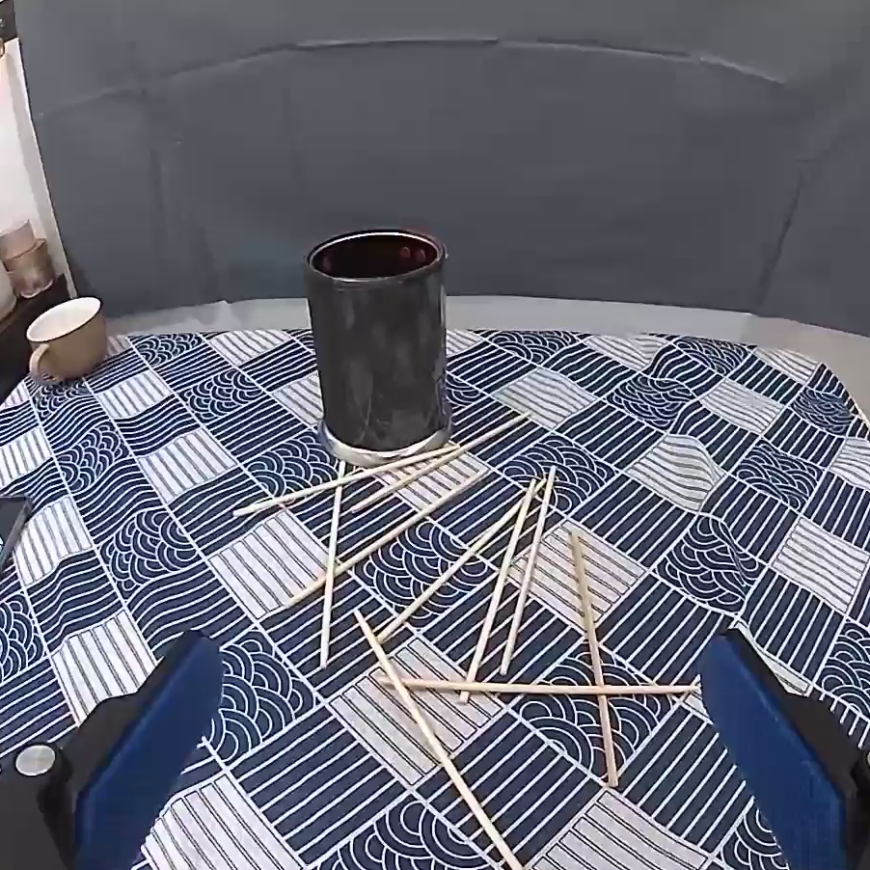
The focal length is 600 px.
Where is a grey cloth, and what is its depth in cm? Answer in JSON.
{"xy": [489, 131], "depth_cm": 55.3}
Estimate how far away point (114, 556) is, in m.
0.398
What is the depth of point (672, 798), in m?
0.278
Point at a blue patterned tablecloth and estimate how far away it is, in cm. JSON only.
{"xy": [798, 516], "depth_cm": 43.7}
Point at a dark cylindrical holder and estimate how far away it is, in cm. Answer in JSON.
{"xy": [380, 352], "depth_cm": 41.6}
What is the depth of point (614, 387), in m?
0.569
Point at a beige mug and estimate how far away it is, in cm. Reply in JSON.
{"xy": [64, 338], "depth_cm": 53.9}
